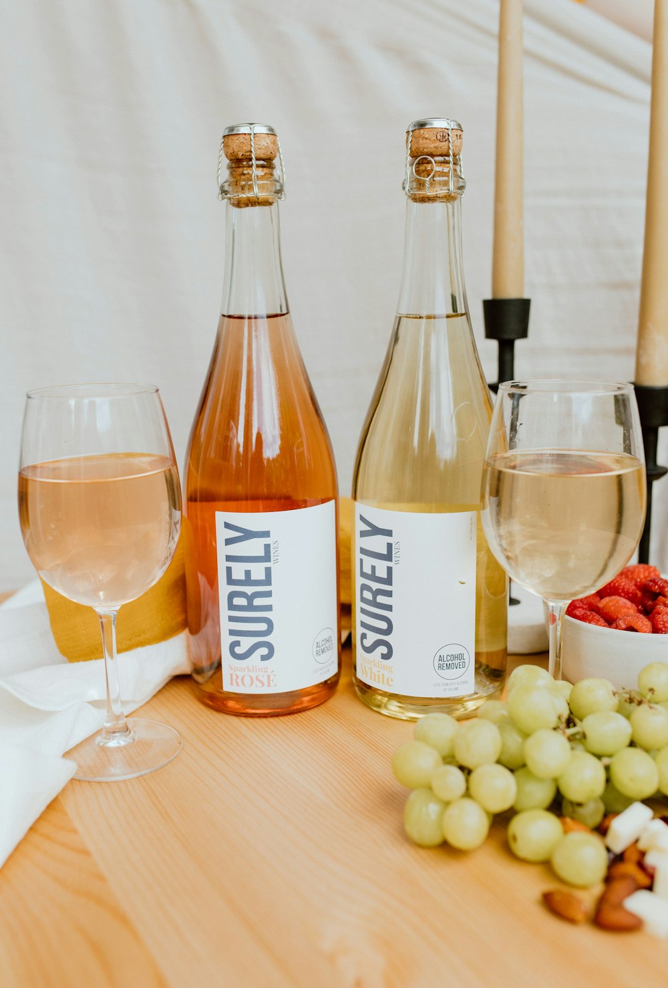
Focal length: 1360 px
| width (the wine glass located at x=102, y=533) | 7.4 centimeters |
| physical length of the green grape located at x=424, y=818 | 2.6 centimeters |
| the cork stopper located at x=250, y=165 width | 3.2 centimeters |
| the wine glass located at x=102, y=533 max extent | 18.9 centimeters |
